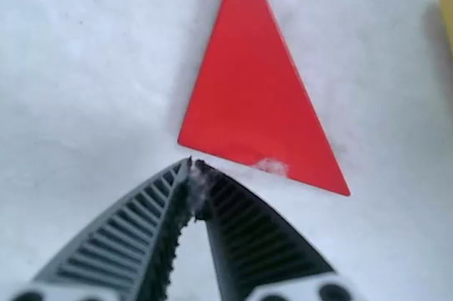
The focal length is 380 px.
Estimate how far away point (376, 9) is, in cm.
12.5
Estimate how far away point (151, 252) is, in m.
0.088
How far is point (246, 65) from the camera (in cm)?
13.0
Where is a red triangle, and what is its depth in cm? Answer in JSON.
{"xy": [252, 95], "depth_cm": 13.4}
